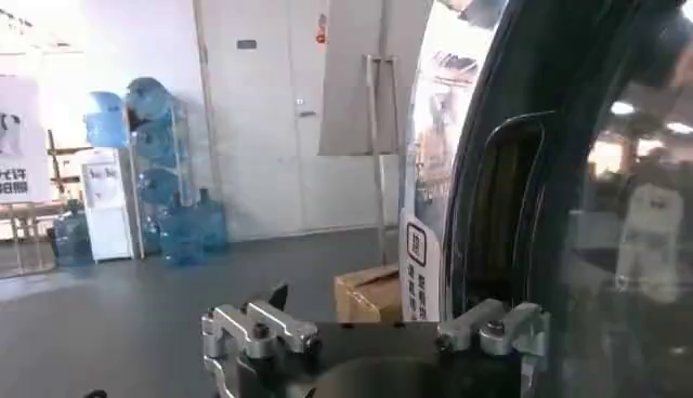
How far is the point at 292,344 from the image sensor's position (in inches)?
5.53

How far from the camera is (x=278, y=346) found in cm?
14.2

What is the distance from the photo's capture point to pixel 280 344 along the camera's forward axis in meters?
0.142
